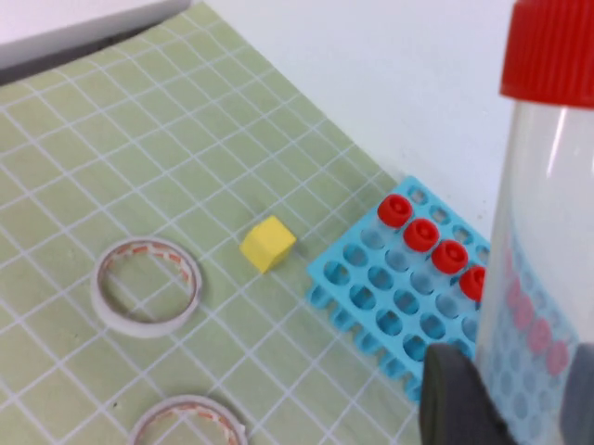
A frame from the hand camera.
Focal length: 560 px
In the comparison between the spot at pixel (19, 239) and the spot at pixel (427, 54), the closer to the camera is the spot at pixel (19, 239).
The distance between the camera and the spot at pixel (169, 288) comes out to five hundred seventeen millimetres.
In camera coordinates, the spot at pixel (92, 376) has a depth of four hundred fifty-two millimetres.
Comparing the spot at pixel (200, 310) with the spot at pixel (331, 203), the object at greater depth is the spot at pixel (331, 203).
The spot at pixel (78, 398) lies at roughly four hundred forty millimetres from the camera.
